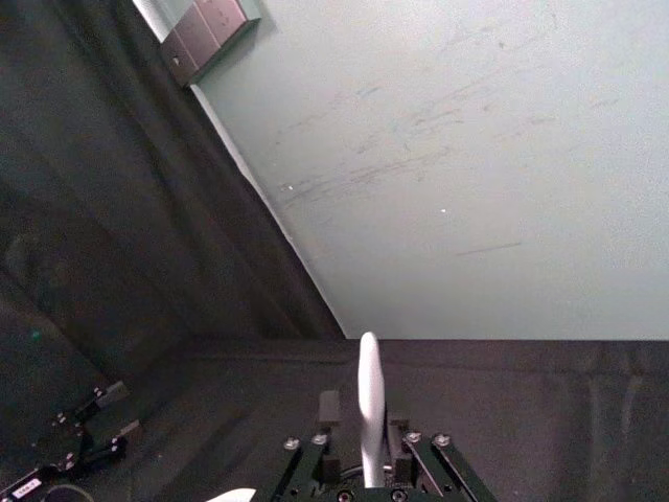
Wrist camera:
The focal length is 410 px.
Operator: Camera-to-point <234, 37> range?
Robot: Along the camera's viewing axis, point <234, 37> is 74.2 cm out.
Operator: Of point <488, 310> and point <257, 270>, which is a longer way from the camera?
Robot: Looking at point <488, 310> and point <257, 270>, the one further back is point <257, 270>.
Operator: From this vantage point, how far off is point <66, 29>?
Robot: Point <66, 29> is at a depth of 80.7 cm.
Operator: Which of point <359, 458> and point <39, 423> is at the front, depth-wise?
Robot: In this photo, of point <359, 458> and point <39, 423>, the one closer to the camera is point <359, 458>.
Operator: What distance separates point <341, 307> from the camera?
Robot: In camera coordinates, point <341, 307> has a depth of 104.0 cm.
Operator: Estimate the distance that separates point <66, 29> and point <341, 307>.
Robot: The distance separating point <66, 29> and point <341, 307> is roughly 83.2 cm.
Operator: Based on this photo, what's the distance between point <488, 310> and point <257, 270>?
Robot: Measured in 3D, the distance from point <488, 310> to point <257, 270> is 52.6 cm.
